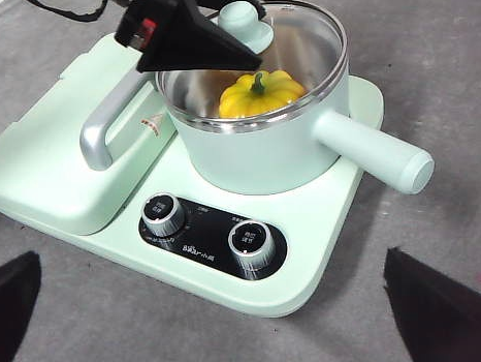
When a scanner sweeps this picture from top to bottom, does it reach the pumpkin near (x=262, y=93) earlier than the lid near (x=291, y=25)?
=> no
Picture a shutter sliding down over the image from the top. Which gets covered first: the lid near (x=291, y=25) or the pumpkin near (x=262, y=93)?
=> the lid
